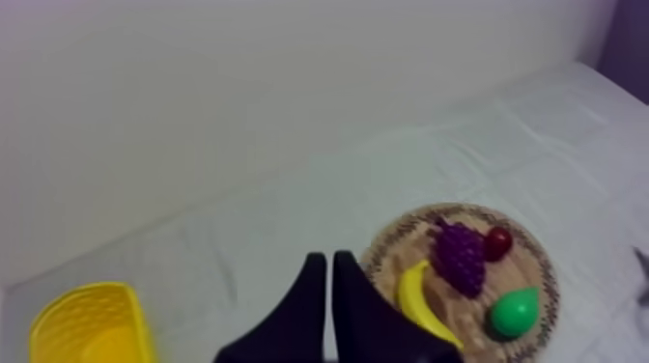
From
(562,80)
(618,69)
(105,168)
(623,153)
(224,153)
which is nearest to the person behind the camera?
(105,168)

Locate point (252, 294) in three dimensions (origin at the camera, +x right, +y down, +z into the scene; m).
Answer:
(-0.111, 0.172, 0.557)

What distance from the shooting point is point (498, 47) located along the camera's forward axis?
814 millimetres

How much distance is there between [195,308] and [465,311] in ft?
1.36

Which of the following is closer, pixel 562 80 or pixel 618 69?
pixel 562 80

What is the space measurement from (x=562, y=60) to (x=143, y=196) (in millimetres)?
1245

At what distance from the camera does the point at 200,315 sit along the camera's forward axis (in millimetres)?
533

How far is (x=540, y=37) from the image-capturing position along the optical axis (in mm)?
868

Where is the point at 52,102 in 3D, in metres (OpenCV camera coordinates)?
(-0.399, -0.120, 0.433)

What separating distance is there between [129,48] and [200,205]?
1.084 feet

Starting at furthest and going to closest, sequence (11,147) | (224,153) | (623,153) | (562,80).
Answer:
(562,80), (623,153), (224,153), (11,147)

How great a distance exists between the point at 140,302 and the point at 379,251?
40.5 cm

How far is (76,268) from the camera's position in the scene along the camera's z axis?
585 mm

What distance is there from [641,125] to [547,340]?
2.661 ft

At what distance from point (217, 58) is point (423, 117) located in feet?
1.60

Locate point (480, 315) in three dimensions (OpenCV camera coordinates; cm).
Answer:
(23.3, 19.5, 49.8)

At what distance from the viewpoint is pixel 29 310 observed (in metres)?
0.51

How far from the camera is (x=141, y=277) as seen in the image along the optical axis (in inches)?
22.81

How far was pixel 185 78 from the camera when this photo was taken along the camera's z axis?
52.8 centimetres

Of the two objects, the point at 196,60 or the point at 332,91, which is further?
the point at 332,91

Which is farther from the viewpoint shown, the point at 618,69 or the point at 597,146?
the point at 618,69

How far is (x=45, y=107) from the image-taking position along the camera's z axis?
1.410 feet

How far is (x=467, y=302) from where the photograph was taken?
51.5cm
